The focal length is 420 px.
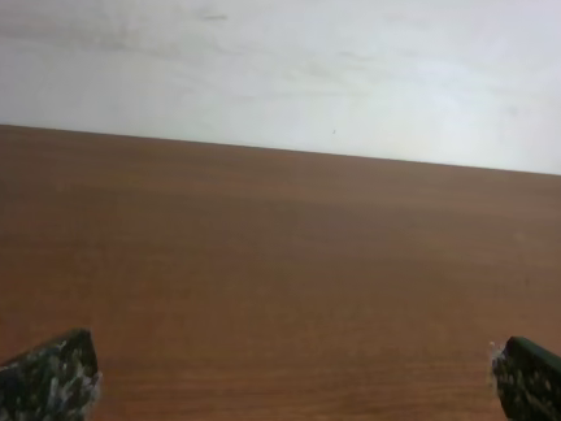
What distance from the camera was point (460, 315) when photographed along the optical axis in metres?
0.363

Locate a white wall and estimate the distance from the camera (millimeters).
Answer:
[305,50], 564 millimeters

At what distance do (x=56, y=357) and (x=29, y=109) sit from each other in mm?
615

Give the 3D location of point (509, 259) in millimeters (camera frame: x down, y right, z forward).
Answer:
(53, 251, 446)

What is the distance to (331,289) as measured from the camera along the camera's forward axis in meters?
0.377

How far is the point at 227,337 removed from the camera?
1.041ft

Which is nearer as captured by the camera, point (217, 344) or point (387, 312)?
point (217, 344)

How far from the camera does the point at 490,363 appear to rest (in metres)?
0.320

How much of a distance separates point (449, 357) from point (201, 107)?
1.482ft

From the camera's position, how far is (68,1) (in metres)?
0.525

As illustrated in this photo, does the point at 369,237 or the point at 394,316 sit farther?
the point at 369,237

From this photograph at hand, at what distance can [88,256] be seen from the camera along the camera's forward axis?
14.93 inches

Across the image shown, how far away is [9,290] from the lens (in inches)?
13.21

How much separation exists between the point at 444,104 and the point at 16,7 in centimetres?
57.8

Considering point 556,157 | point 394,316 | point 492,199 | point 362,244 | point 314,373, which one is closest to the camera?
point 314,373

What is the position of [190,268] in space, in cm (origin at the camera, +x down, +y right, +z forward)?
(5.1, -7.9, 38.0)

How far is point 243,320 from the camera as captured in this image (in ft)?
1.096

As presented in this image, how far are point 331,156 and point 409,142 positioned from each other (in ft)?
0.409
